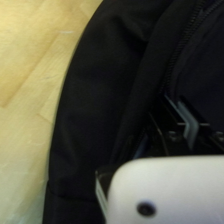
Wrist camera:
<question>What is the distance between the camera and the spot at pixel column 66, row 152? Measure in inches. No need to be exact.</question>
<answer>8</answer>
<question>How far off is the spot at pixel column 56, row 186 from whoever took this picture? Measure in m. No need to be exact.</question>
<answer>0.21</answer>
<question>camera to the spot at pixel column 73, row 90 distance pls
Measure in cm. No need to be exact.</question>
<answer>20</answer>
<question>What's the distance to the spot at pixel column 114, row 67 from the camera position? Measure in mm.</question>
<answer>193</answer>
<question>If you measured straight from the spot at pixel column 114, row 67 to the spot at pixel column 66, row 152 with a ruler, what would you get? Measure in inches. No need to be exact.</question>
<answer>4</answer>
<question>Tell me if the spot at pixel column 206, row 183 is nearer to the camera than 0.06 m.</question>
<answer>no</answer>
